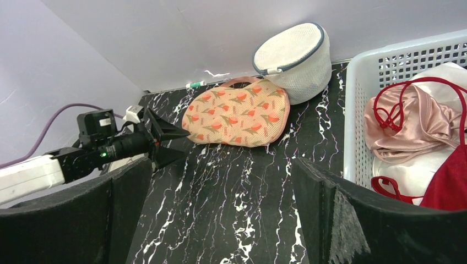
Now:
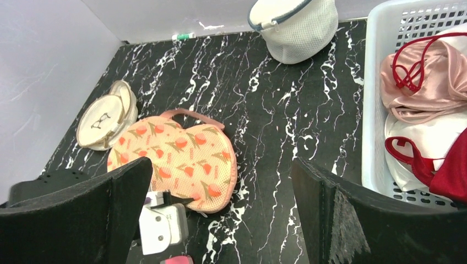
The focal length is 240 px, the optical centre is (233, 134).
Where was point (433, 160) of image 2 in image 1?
[412, 199]
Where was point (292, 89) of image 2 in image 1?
[291, 131]
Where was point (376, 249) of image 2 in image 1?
on the gripper
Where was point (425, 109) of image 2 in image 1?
[403, 150]
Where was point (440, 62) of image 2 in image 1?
[416, 104]
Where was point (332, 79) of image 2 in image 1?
[326, 119]
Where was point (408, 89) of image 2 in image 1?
[391, 130]
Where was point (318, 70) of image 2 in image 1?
[313, 111]
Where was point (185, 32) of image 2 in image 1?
[197, 80]
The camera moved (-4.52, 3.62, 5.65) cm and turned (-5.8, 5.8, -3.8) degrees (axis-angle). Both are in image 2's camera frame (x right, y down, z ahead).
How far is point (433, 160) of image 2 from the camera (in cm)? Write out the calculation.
Match in image 1: (412, 199)
Lens distortion: small
Without the rotation = (412, 199) rotated by (5.8, -5.8, 3.8) degrees = (370, 180)
Parallax in x = 370 - 433 = -63 px
Pixels from centre = 370 - 233 = 137 px
Depth = (focal length × move right - pixels from centre × move ahead) / parallax = (240 × (-4.52) - 137 × 5.65) / (-63) = (-1084.8 - 774.05) / (-63) = -1858.85 / (-63) = 29.5 cm
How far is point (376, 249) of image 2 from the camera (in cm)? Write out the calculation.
Match in image 1: it moves with the camera, so can't triangulate
Depth by eye ≈ 6.5 cm
